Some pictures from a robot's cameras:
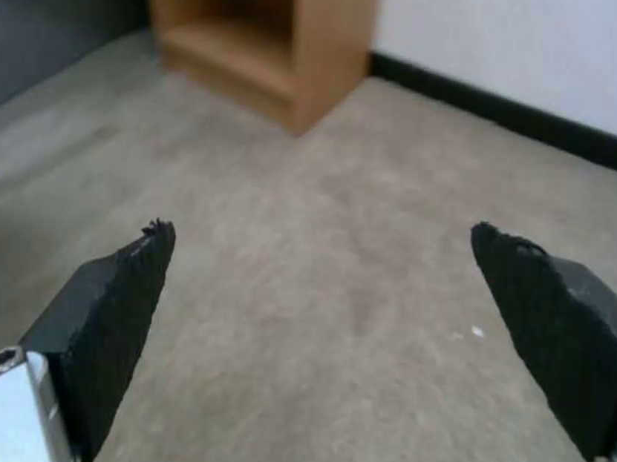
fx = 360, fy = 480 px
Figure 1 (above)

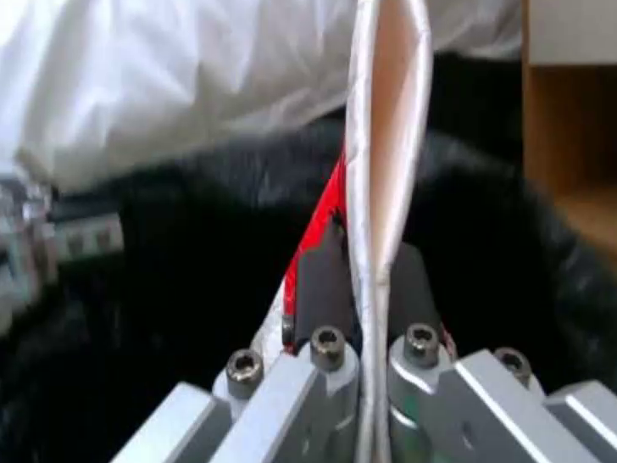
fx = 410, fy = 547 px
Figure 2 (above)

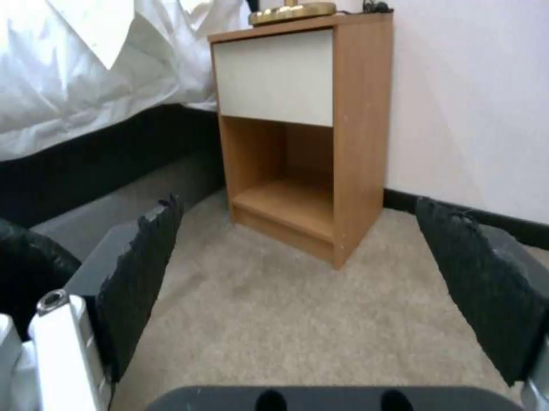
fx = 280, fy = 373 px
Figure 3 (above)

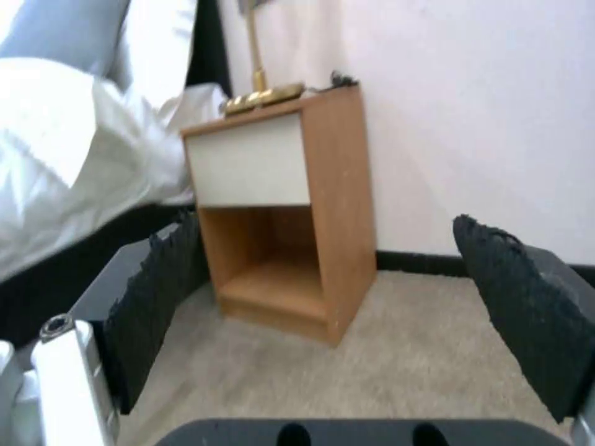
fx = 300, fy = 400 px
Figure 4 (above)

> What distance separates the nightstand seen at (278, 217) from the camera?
Its depth is about 1124 millimetres.
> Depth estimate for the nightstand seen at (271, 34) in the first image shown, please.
Roughly 874 millimetres.
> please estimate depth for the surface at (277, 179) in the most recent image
It's roughly 676 millimetres from the lens.
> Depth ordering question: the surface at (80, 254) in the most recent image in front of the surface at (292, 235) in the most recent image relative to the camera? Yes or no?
Yes
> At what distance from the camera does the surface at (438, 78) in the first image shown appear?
Close to 837 millimetres.
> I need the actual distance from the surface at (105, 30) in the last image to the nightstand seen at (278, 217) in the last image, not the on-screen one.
Around 660 millimetres, point to point.
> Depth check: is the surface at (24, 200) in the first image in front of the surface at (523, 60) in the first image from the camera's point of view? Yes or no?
Yes
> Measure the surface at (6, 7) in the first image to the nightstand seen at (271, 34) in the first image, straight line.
Estimated: 532 millimetres.
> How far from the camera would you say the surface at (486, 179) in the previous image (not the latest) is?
The depth is 732 millimetres.
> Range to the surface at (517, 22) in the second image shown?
I'd say 709 millimetres.
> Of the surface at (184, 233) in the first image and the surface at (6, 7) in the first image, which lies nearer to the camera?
The surface at (184, 233) in the first image is closest.
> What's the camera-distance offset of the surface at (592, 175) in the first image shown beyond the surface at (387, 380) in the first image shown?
The surface at (592, 175) in the first image shown is 303 millimetres farther back.
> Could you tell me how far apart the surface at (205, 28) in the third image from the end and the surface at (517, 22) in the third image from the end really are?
Close to 544 millimetres.
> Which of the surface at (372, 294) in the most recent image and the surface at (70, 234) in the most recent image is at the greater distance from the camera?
The surface at (372, 294) in the most recent image is the farther one.
